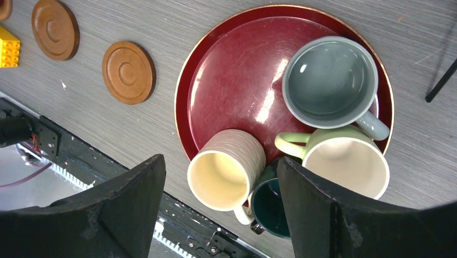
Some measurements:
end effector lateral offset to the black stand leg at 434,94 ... Right by 10 in.
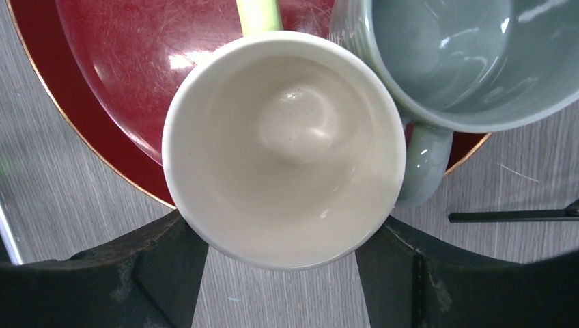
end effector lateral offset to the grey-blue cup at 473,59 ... Right by 4 in.
